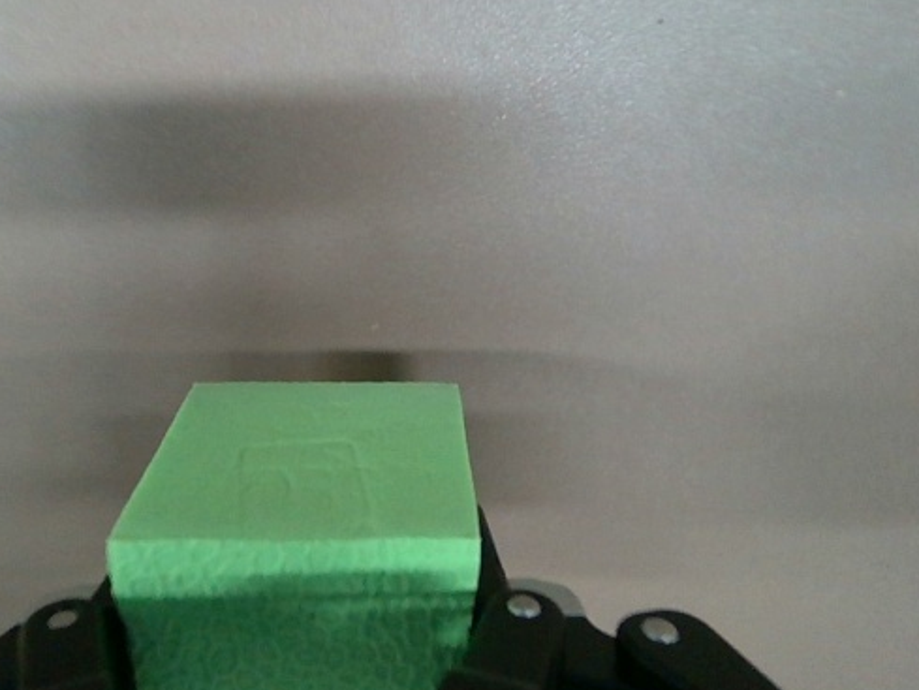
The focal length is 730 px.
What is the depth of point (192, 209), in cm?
19.0
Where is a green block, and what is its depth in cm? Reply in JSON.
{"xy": [292, 549], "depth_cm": 11.0}
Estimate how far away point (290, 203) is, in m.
0.187
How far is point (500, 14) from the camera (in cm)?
17.2
